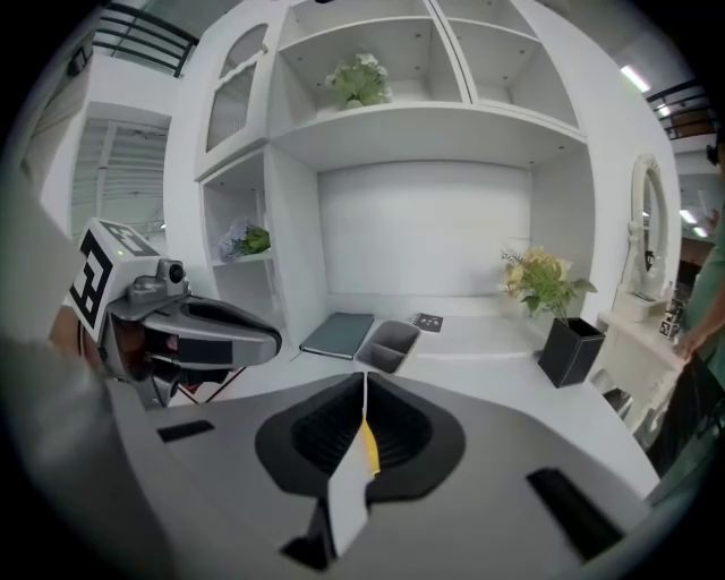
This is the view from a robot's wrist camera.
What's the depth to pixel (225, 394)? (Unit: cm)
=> about 27.2 cm
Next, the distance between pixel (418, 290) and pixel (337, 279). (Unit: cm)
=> about 28.6 cm
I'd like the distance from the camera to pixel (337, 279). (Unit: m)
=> about 0.605 m
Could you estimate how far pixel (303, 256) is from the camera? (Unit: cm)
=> about 44.4 cm
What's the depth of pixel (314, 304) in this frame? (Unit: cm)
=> about 50.5 cm
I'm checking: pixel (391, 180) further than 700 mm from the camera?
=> no
